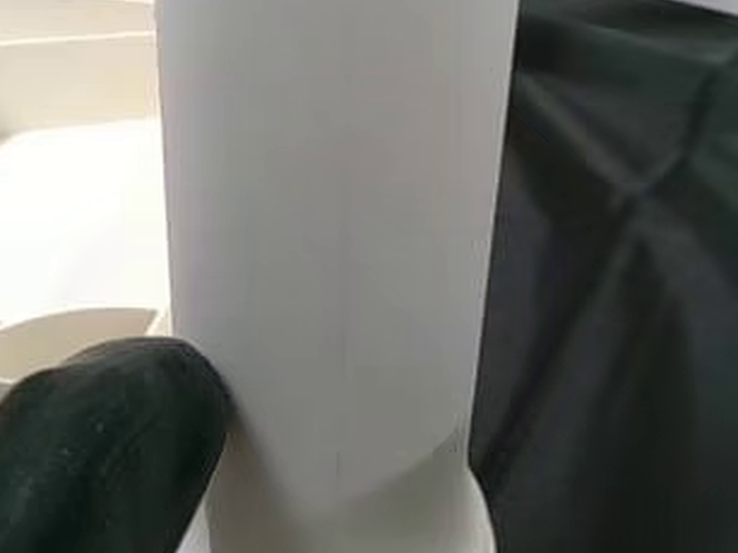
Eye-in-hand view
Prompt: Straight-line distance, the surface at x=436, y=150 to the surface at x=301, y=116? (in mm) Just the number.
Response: 13

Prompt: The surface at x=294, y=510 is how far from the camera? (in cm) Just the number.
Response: 11

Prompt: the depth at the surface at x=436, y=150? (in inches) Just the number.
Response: 4

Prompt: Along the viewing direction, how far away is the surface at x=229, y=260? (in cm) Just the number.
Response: 10

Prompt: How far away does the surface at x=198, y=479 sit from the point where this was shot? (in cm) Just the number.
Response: 9

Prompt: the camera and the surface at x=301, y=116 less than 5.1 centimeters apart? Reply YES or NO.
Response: NO

